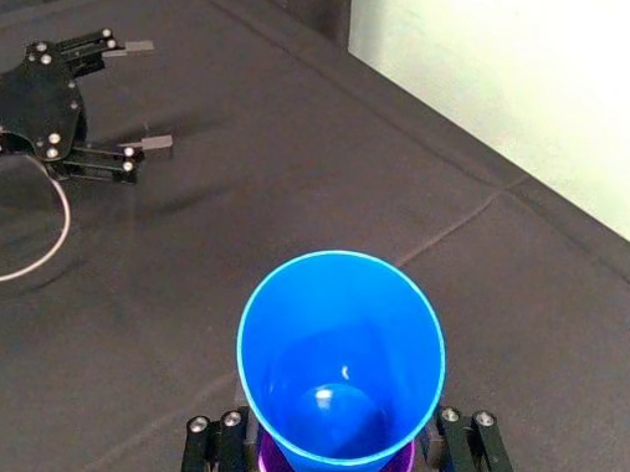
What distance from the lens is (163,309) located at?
0.342m

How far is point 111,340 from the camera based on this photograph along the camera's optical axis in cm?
32.5

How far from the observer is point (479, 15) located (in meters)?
0.719

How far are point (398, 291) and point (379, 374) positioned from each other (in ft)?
0.132

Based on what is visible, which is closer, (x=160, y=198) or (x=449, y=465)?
(x=449, y=465)

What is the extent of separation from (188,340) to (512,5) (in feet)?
2.059

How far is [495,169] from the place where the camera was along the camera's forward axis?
0.446m

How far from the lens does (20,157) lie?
0.438 meters

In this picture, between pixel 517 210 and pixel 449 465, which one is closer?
pixel 449 465

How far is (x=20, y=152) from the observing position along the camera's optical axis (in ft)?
0.971

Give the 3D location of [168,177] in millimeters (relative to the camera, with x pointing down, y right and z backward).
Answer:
(-52, -130, -429)

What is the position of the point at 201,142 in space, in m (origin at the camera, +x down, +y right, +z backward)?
(-0.089, -0.108, -0.462)

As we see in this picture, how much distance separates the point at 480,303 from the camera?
0.353 meters

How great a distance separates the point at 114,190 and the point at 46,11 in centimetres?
37.7

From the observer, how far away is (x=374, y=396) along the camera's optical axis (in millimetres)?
193

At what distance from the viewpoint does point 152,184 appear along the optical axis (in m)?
0.423

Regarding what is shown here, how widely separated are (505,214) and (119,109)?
383 mm

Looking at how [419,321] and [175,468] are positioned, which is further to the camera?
[175,468]

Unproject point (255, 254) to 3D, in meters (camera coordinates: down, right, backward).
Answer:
(0.014, -0.046, -0.377)

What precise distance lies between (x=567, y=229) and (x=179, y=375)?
1.049 feet

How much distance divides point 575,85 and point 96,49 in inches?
23.49

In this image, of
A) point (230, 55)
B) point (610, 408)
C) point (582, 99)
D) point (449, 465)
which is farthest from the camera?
point (582, 99)

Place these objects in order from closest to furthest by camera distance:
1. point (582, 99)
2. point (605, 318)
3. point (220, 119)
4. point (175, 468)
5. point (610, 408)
point (175, 468), point (610, 408), point (605, 318), point (220, 119), point (582, 99)
